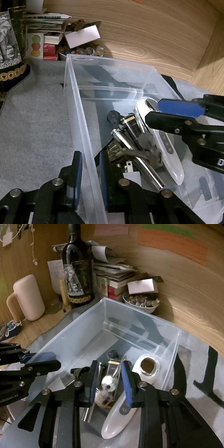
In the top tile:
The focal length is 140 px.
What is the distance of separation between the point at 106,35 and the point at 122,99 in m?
0.203

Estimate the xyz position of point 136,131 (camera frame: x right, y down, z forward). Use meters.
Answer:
(0.034, 0.027, 0.191)

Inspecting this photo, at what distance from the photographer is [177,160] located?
182 millimetres

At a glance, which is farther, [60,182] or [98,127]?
[98,127]

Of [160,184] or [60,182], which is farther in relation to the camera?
[160,184]

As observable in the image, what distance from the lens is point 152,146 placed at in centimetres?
18.4

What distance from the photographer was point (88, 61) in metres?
0.204

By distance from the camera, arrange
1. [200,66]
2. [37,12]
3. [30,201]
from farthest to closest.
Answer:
1. [200,66]
2. [37,12]
3. [30,201]

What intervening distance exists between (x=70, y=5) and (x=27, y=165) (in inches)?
14.04

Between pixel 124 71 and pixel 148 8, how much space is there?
249 millimetres

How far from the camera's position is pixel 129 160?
0.523ft

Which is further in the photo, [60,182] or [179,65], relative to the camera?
[179,65]

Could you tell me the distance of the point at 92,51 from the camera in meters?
0.287

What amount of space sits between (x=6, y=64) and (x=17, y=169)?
148 millimetres

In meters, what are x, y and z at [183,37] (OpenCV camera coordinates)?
(0.256, -0.257, 0.385)

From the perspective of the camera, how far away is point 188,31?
14.57 inches

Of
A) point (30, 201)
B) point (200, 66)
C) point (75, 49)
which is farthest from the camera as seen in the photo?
point (200, 66)

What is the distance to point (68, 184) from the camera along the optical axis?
2.82 inches

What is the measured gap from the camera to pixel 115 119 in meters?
0.207

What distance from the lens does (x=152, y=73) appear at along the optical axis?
0.253m

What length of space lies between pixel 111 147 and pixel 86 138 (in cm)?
7.4

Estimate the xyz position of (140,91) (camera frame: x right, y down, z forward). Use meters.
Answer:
(0.058, -0.041, 0.281)

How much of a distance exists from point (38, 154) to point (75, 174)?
9.4 centimetres
